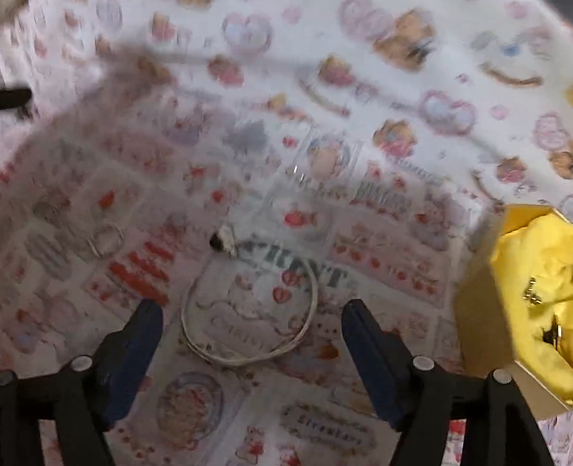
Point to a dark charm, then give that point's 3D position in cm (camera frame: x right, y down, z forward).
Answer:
(220, 242), at (-3.4, 0.5, 15.1)

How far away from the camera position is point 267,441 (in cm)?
10.3

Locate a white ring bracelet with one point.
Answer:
[249, 314]

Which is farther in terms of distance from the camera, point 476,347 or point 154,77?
point 154,77

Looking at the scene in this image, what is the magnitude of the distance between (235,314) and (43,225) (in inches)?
5.36

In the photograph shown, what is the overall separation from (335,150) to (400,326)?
11.7 cm

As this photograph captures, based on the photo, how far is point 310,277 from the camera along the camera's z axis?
0.478 ft

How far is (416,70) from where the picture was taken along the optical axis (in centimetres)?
13.7

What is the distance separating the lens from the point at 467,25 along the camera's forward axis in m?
0.102

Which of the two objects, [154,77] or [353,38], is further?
[154,77]

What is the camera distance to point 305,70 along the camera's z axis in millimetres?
168

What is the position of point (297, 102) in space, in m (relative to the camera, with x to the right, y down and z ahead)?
(0.009, -0.092, 0.198)

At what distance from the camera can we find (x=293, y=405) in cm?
11.3

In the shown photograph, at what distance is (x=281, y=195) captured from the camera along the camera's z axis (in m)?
0.170

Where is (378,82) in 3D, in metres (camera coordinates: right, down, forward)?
(0.057, -0.087, 0.154)

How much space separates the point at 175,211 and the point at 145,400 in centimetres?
10.2

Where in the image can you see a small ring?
(104, 239)

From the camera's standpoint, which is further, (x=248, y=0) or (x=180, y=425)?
(x=248, y=0)

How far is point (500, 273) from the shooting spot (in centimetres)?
12.4

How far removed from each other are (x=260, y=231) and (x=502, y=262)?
0.439ft
